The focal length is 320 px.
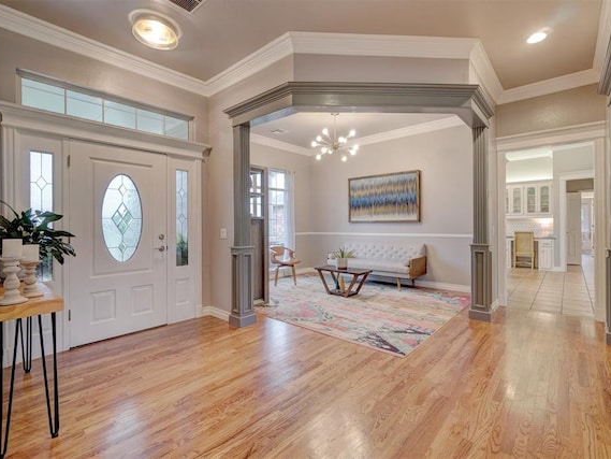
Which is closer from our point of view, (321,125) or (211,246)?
(211,246)

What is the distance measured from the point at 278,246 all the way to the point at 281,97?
4.21 metres

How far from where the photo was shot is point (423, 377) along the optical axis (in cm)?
252

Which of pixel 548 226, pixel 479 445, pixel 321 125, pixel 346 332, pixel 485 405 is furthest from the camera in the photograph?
pixel 548 226

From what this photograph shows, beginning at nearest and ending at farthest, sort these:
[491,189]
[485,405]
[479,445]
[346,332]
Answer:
[479,445] < [485,405] < [346,332] < [491,189]

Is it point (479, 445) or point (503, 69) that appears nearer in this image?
point (479, 445)

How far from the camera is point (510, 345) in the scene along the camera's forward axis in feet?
10.2

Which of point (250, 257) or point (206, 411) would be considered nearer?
point (206, 411)

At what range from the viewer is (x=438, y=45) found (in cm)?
313

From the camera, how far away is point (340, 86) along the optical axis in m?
3.13

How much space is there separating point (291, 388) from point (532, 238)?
8408 millimetres

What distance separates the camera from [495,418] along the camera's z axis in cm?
199

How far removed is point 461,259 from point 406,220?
1.24 metres

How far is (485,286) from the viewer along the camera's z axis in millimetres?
3883

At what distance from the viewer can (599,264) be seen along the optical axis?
375cm

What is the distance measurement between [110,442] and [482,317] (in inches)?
152

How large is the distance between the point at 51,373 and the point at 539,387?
3.83 metres

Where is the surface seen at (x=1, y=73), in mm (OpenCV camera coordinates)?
(-2593, -1330, 2808)

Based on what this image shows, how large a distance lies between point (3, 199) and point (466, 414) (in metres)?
3.95

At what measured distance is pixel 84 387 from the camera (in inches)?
96.5

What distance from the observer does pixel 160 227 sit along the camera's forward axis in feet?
12.5

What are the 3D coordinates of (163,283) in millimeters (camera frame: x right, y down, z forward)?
(-1675, 635, 3844)

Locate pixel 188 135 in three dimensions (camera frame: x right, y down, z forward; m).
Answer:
(-1.50, -1.20, 4.15)
